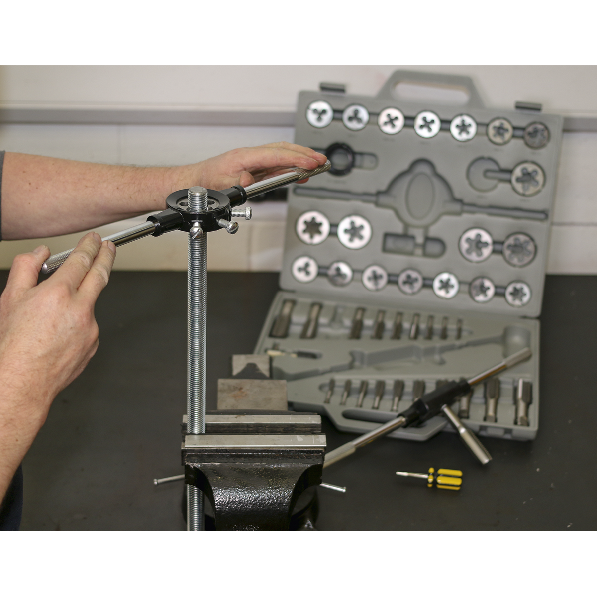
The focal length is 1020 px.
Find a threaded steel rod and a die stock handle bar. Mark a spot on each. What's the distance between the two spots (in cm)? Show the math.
Threaded steel rod: at (196, 344), depth ≈ 115.3 cm
Die stock handle bar: at (155, 227), depth ≈ 111.9 cm
Difference in the image plane ≈ 13.7 cm
Depth difference = 115.3 − 111.9 = 3.4 cm
Straight-line distance = √(difference in the image plane² + depth difference²) = √(13.7² + 3.4²) = 14.1 cm
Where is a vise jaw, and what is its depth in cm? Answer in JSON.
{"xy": [254, 465], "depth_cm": 119.4}
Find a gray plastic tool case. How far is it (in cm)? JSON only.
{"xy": [413, 255], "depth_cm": 186.3}
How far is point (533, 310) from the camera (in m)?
1.83
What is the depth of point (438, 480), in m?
1.43
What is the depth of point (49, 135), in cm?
194.8
